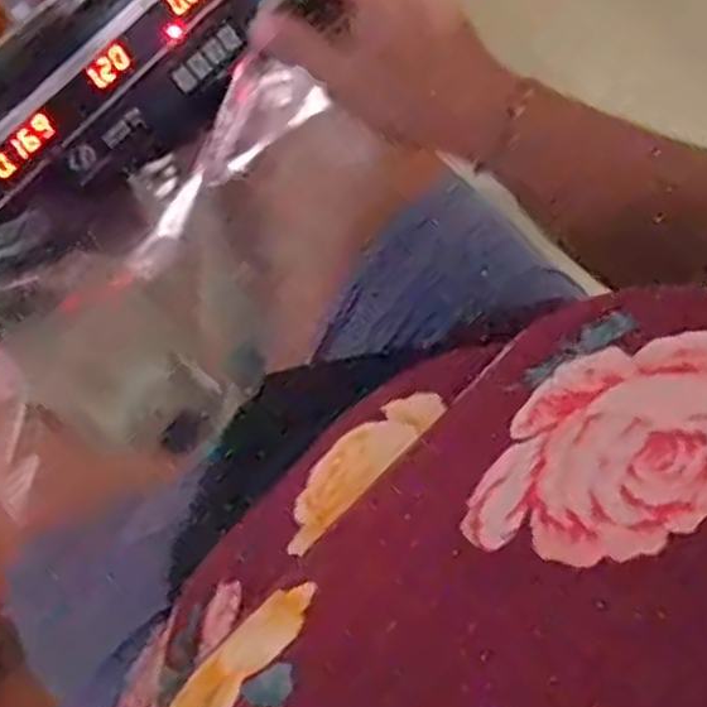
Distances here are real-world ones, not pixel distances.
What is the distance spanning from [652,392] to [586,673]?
7.8 cm

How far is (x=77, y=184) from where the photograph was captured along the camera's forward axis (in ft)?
1.972

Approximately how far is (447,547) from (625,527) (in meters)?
0.045

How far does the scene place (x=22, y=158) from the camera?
0.580 meters

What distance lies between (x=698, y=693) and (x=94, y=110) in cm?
53.8

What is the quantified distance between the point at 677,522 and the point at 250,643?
0.120m

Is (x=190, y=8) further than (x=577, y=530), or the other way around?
(x=190, y=8)

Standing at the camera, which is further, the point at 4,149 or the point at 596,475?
the point at 4,149

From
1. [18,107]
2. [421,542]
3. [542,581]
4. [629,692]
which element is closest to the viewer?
[629,692]

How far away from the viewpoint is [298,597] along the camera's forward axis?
253 millimetres

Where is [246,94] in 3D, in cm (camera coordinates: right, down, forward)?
(-5.9, -14.3, 46.7)

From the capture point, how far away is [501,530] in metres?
0.230

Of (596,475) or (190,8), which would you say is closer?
(596,475)

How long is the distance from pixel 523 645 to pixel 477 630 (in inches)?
0.47

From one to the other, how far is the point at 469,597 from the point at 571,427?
0.175 feet

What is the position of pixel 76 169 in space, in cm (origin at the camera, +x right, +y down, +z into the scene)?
(-19.6, -13.0, 59.9)

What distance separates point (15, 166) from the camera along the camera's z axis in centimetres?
57.8

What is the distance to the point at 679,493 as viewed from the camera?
0.217 metres

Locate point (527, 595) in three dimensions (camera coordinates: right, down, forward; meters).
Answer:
(0.041, 0.057, 0.216)

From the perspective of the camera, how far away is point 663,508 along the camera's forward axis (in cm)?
21.6

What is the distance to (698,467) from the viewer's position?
8.60 inches

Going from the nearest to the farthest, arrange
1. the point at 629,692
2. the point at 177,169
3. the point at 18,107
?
the point at 629,692, the point at 177,169, the point at 18,107

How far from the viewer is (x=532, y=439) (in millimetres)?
244
